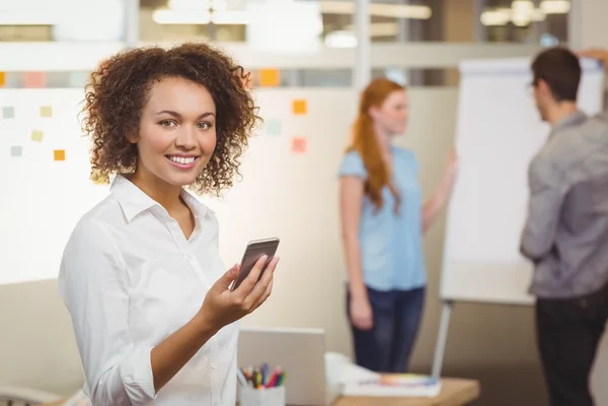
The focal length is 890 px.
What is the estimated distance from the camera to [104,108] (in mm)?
1420

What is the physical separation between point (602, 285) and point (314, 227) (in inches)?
62.4

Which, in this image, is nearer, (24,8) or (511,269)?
(24,8)

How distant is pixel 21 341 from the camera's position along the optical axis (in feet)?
8.48

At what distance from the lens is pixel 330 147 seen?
4.23 meters

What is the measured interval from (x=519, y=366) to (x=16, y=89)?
3.05 metres

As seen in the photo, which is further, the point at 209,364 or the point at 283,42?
the point at 283,42

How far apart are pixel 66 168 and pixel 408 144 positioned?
2214 millimetres

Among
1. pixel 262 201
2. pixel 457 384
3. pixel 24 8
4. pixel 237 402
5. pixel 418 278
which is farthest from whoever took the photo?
pixel 262 201

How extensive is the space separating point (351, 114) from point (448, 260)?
2.79 ft

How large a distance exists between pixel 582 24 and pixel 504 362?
1748 millimetres

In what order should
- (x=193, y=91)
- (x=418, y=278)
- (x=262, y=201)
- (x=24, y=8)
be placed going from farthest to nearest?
(x=262, y=201) → (x=418, y=278) → (x=24, y=8) → (x=193, y=91)

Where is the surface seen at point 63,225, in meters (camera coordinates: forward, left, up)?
(2.61, 0.70, -0.07)

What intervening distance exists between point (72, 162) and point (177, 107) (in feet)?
4.33

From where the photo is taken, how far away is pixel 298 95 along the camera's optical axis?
4.16m

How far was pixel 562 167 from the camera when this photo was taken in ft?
9.54

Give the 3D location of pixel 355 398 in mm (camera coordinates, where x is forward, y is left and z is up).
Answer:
(2170, -125, -475)

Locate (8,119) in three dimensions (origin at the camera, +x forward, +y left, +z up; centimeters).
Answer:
(252, 83, 24)

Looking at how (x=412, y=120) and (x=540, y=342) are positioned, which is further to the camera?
(x=412, y=120)

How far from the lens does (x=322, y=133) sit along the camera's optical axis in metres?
4.22

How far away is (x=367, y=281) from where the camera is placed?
339 centimetres

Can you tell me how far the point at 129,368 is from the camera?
1.22 m

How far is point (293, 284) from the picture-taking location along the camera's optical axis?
4195 millimetres
